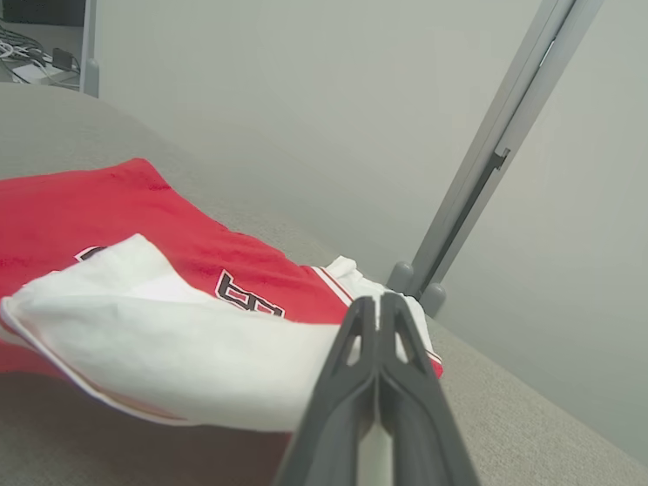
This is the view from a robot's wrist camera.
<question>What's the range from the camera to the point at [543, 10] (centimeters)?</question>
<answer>57.4</answer>
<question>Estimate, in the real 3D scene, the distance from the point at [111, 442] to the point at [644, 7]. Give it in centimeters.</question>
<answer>71.0</answer>
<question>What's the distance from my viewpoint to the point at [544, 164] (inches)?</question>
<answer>23.8</answer>
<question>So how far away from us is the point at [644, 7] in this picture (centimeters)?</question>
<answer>50.4</answer>
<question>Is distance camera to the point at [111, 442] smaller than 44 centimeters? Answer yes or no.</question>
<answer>Yes</answer>
